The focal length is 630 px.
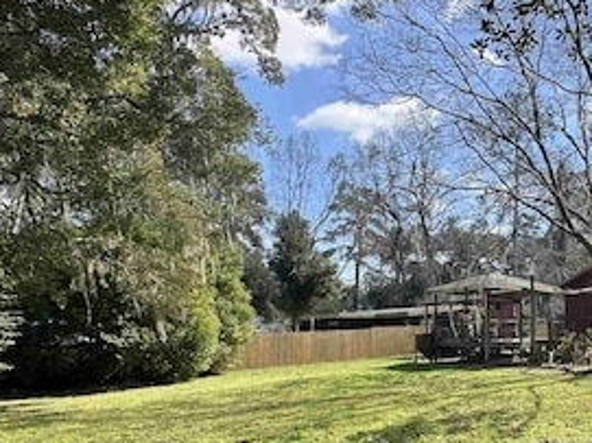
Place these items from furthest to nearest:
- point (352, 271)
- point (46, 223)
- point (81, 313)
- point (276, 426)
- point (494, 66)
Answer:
1. point (352, 271)
2. point (81, 313)
3. point (494, 66)
4. point (46, 223)
5. point (276, 426)

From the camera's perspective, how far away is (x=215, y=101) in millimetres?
10612

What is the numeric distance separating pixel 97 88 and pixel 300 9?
423 cm

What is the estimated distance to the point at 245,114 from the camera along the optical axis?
1080cm

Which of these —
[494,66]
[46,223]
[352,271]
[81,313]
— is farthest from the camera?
[352,271]

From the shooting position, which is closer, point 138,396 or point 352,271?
point 138,396

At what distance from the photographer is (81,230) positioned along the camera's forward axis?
1064cm

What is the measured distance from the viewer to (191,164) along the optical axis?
12.5m

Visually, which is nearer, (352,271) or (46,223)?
(46,223)

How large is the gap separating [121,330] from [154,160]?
15.6 feet

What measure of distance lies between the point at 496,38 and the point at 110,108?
5.05 metres

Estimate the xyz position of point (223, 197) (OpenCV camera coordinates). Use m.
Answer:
(-1.49, -0.49, 15.67)

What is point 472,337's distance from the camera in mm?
16242

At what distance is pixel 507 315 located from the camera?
21418mm

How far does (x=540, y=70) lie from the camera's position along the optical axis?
1202 cm

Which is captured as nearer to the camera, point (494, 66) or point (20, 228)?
point (20, 228)

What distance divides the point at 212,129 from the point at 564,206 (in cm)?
690

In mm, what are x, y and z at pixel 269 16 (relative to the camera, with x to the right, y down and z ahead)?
(-362, -4183, 14101)

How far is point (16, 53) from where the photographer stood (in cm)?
691

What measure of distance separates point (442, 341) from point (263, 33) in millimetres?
8920

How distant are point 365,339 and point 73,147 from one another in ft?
50.6

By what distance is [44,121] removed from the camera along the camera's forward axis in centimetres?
852

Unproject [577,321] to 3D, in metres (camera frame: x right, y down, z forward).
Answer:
(10.66, 3.79, 22.09)
